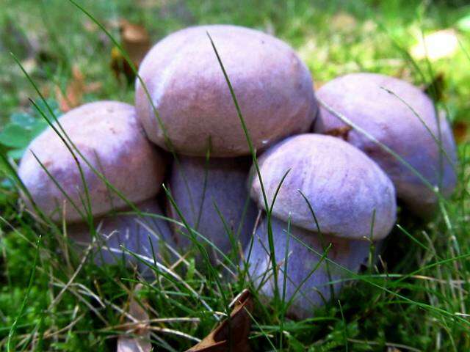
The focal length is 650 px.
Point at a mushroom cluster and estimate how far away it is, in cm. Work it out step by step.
Pixel: (224, 174)
Edges: (21, 163), (453, 166)
Size in pixels = √((453 − 21)² + (166 − 163)²) = 432 px
Physical size ≈ 18.3 cm
Depth = focal length × physical size / size in pixels = 650 × 18.3 / 432 = 27.5 cm
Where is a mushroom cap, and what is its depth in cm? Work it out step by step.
Pixel: (211, 98)
Edges: (136, 91), (313, 91)
Size in pixels = 313 − 136 = 177 px
Physical size ≈ 7.2 cm
Depth = focal length × physical size / size in pixels = 650 × 7.2 / 177 = 26.4 cm
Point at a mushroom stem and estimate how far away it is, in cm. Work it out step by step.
Pixel: (302, 265)
Edges: (248, 264), (364, 262)
Size in pixels = √((364 − 248)² + (264 − 262)²) = 116 px
Physical size ≈ 4.8 cm
Depth = focal length × physical size / size in pixels = 650 × 4.8 / 116 = 26.9 cm
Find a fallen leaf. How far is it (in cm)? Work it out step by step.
Pixel: (131, 48)
Edges: (118, 78), (136, 24)
Size in pixels = √((136 − 118)² + (78 − 24)²) = 57 px
Physical size ≈ 4.1 cm
Depth = focal length × physical size / size in pixels = 650 × 4.1 / 57 = 46.8 cm
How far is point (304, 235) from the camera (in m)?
0.265
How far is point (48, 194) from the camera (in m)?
0.274
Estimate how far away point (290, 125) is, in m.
0.276
